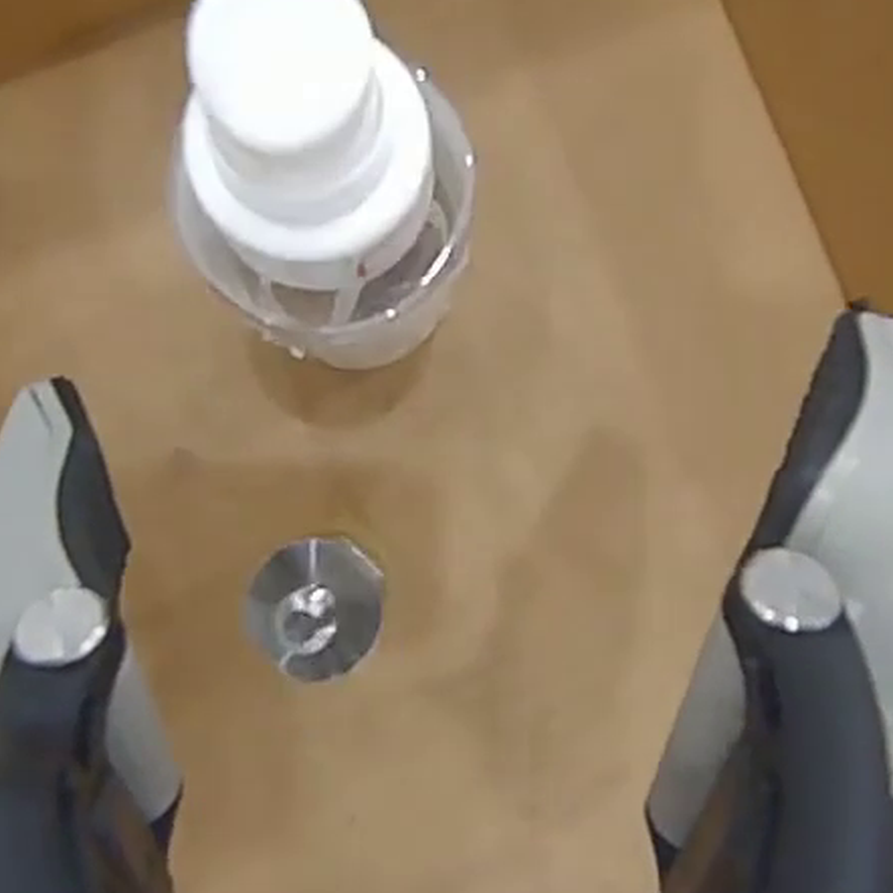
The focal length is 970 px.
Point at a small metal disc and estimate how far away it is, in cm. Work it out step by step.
Pixel: (308, 613)
Edge pixels: (316, 538), (316, 681)
Span in pixels = 681 - 538 = 143 px
Real span ≈ 3.1 cm
Distance from the camera = focal length · real span / span in pixels = 970 · 3.1 / 143 = 21.0 cm
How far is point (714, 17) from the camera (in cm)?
22.1
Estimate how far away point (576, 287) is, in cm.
21.6
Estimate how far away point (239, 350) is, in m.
0.212
